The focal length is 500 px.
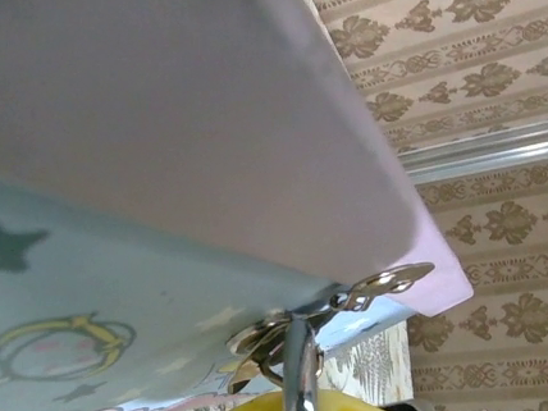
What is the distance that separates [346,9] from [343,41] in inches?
1.82

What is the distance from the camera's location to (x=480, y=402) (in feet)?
2.077

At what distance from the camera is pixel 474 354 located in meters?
0.662

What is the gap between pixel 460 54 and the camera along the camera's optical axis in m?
0.599

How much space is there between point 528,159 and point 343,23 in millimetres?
376

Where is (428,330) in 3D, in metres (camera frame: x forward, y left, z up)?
(0.700, -0.223, -0.181)

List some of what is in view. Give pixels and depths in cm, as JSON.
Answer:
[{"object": "shackle", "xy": [298, 375], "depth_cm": 7.5}]

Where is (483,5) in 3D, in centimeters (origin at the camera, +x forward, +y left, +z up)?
(53.5, -22.5, 21.4)

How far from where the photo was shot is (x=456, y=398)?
0.648 m

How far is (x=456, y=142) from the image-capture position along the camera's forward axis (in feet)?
2.501

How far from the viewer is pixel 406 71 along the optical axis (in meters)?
0.625

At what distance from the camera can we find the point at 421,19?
0.553 metres

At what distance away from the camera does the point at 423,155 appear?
783 mm

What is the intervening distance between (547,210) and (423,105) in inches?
9.33

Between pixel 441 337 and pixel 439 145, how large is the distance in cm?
29.3

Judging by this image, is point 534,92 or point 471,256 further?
point 471,256
